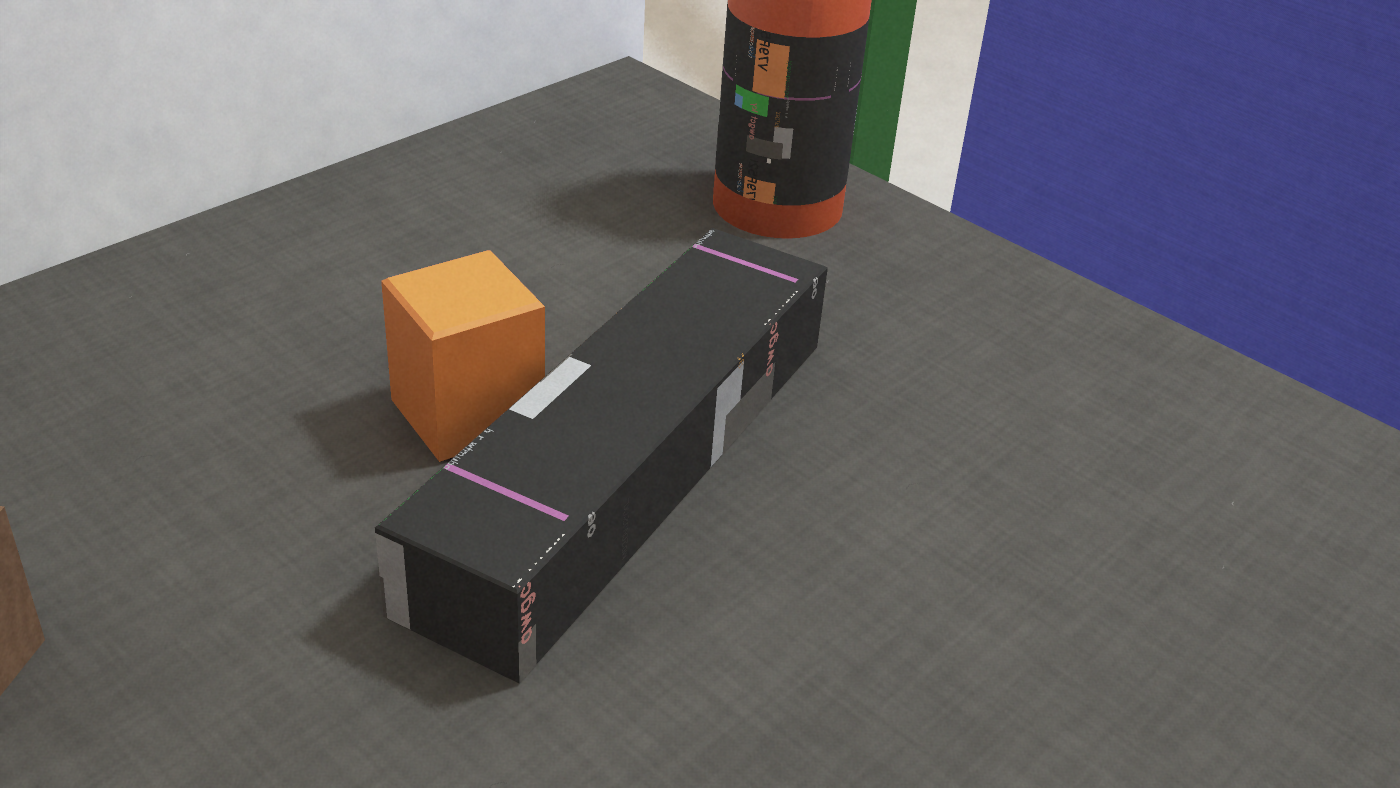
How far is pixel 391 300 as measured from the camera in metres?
0.450

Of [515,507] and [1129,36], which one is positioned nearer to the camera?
[515,507]

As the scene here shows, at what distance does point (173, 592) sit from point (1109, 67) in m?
0.692

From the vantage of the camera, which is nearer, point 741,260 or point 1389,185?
point 741,260

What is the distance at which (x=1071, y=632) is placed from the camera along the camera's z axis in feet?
1.370

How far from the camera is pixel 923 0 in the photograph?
244.9 centimetres

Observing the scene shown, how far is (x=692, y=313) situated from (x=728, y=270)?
29 millimetres

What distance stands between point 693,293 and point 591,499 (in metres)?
0.107

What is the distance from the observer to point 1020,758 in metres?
0.380

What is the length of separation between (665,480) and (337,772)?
0.413 ft

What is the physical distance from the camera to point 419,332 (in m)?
0.437

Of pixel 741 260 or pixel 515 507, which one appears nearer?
pixel 515 507

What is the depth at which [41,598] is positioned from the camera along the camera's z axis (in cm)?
40.4

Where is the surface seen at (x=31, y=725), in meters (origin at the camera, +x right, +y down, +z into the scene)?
(-0.169, 0.084, 0.370)

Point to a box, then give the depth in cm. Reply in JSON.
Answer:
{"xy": [597, 454], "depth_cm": 41.3}

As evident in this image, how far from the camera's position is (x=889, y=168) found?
6.180 ft

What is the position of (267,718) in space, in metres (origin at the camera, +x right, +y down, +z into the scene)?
(-0.111, 0.083, 0.376)

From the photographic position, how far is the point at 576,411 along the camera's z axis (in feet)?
1.403
